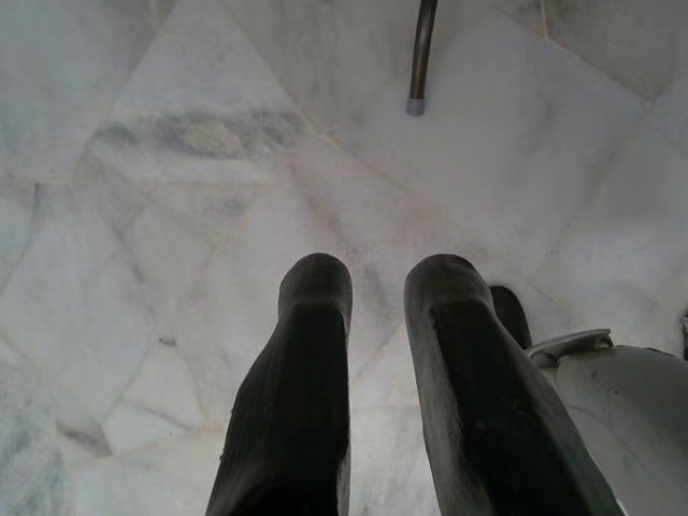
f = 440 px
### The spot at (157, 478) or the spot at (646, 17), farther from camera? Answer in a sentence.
The spot at (157, 478) is deeper.

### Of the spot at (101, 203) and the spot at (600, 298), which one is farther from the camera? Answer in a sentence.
The spot at (101, 203) is the more distant one.

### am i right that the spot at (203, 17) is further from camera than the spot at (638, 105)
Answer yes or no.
Yes

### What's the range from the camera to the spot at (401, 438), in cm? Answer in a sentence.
I'd say 59.7 cm.

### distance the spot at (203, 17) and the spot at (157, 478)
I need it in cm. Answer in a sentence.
That's roughly 69.4 cm.

